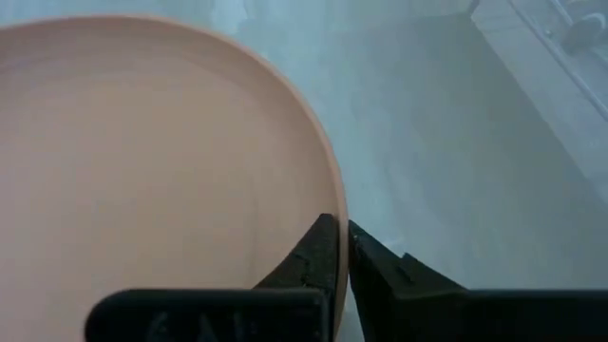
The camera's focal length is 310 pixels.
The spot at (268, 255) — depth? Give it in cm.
approximately 13.3 cm
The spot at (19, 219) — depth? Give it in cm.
approximately 14.5 cm
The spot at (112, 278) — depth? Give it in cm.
approximately 14.1 cm
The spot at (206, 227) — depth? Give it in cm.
approximately 14.7 cm
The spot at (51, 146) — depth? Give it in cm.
approximately 15.5 cm
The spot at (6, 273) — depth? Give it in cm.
approximately 13.8 cm
